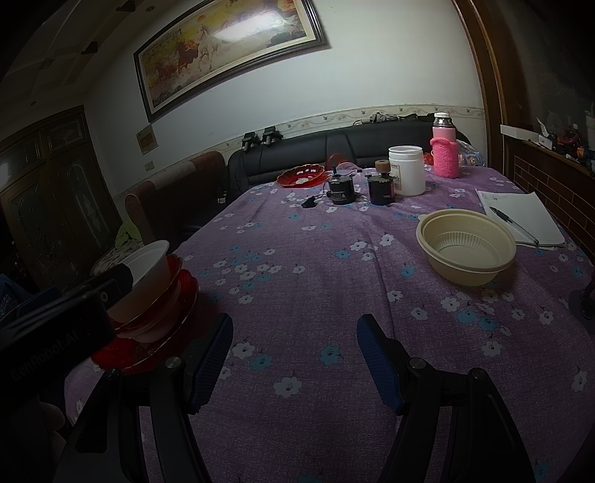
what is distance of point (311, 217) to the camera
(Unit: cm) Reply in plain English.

Around 48.7 cm.

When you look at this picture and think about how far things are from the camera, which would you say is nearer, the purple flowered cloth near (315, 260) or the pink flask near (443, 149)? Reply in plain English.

Closer: the purple flowered cloth

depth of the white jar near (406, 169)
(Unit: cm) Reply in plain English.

Estimated at 43.4 cm.

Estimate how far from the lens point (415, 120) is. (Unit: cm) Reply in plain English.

The camera is 123.6 cm from point (415, 120).

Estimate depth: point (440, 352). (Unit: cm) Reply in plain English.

17.1 cm from the camera.

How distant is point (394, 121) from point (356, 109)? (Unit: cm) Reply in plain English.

The distance is about 31.5 cm.

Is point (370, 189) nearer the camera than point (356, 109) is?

Yes.

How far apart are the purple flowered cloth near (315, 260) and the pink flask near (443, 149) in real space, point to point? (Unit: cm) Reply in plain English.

Just about 48.5 cm.

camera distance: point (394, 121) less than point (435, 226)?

No.

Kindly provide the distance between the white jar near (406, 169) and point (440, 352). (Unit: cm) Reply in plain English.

It's about 40.2 cm.

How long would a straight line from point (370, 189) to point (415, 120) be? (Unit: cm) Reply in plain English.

Estimated: 131.9 cm.

